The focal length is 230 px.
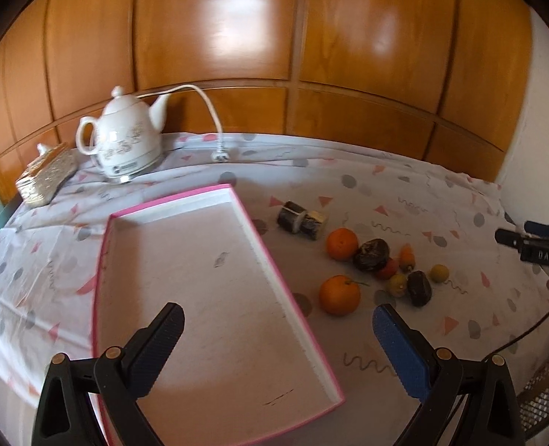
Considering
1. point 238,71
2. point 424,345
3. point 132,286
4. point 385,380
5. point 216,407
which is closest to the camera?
point 424,345

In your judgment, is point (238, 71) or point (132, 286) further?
point (238, 71)

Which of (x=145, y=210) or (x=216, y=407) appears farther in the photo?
(x=145, y=210)

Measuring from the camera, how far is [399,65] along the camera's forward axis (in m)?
0.374

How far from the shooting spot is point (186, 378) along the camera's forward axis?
150 millimetres

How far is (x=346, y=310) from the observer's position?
0.200 meters

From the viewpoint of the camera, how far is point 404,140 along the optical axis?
501mm

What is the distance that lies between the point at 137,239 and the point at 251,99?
0.386 m

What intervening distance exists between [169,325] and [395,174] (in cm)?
47.9

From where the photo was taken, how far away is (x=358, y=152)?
510 millimetres

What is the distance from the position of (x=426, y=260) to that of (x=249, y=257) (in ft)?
0.849

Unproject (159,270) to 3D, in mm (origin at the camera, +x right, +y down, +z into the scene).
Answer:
(-135, 54, 235)

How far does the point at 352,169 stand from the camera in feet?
1.379

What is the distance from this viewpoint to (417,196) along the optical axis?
40.4 centimetres

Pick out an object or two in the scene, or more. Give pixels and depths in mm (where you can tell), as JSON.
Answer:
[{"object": "white electric kettle", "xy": [127, 139], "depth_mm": 353}, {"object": "glittery box", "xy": [46, 176]}, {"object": "shallow pink-rimmed tray", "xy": [107, 260], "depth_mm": 223}, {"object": "carrot", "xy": [407, 257], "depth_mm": 264}]

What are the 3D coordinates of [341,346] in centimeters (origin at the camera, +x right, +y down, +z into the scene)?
(6.3, 11.6, 18.4)

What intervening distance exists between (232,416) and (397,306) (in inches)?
8.18

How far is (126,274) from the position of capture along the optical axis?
8.92 inches
